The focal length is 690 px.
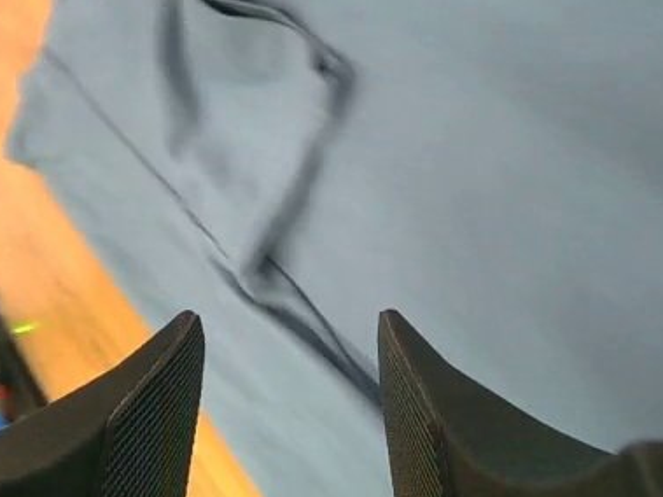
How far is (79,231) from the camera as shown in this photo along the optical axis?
1.510ft

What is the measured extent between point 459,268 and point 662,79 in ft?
0.299

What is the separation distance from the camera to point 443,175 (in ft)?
0.807

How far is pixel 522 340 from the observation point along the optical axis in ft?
0.771

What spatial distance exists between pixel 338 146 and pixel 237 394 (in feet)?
0.496

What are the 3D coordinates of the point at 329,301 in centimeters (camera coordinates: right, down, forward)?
(-0.1, 2.3, 29.8)

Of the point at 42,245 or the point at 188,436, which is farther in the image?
the point at 42,245

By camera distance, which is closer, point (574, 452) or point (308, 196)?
point (574, 452)

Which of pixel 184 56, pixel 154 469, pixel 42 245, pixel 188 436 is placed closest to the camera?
pixel 154 469

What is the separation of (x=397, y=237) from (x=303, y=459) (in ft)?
0.420

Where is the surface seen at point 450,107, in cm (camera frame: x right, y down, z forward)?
(4.1, -4.9, 23.9)

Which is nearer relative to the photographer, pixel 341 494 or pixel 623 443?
pixel 623 443

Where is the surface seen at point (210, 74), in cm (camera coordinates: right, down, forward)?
(-5.8, -8.4, 33.0)

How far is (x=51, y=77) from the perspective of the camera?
452 mm

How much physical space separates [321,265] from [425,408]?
0.679ft

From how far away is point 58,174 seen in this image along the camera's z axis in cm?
46.8

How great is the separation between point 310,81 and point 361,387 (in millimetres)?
129

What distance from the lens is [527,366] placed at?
0.235 meters

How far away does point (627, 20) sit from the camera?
0.634ft

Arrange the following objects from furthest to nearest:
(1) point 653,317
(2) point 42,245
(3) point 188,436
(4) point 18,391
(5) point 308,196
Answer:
(4) point 18,391 > (2) point 42,245 > (5) point 308,196 > (1) point 653,317 > (3) point 188,436

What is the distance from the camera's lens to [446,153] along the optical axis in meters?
0.243

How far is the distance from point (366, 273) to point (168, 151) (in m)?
0.146

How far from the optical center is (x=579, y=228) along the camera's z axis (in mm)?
214
